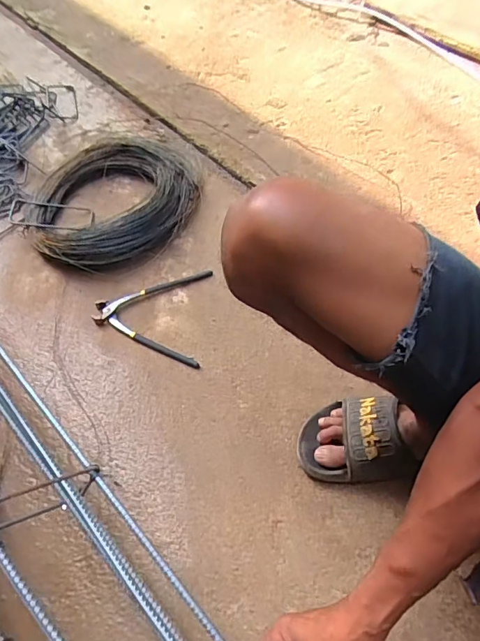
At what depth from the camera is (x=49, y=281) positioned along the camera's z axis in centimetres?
85.4

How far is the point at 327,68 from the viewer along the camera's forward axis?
1.160m

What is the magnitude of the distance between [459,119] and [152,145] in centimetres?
69.0

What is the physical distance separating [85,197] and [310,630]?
861 millimetres

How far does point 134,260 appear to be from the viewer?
835 mm

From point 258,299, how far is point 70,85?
3.829 feet

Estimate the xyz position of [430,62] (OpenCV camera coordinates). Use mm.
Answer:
(475, -641, 1147)

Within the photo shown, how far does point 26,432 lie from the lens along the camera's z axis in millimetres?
570

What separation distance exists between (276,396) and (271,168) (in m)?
0.529

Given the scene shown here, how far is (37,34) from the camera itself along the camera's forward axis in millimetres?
1524

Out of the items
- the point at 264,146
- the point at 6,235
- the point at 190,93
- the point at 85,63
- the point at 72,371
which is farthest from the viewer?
the point at 85,63

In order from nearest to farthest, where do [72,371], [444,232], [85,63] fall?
[72,371] → [444,232] → [85,63]

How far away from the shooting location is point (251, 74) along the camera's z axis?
1187mm

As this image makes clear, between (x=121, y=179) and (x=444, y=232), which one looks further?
(x=121, y=179)

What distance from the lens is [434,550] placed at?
0.390m

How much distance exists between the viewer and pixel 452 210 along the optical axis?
871 mm

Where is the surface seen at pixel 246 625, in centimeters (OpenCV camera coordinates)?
(0.8, 35.1, 52.9)

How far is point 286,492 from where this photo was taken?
612 millimetres

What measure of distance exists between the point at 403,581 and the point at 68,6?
188.5cm

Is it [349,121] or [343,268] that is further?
[349,121]

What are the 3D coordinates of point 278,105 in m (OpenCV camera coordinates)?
(0.093, -0.514, 1.102)

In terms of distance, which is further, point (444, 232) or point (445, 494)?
point (444, 232)

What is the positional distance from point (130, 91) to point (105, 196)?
1.410 feet
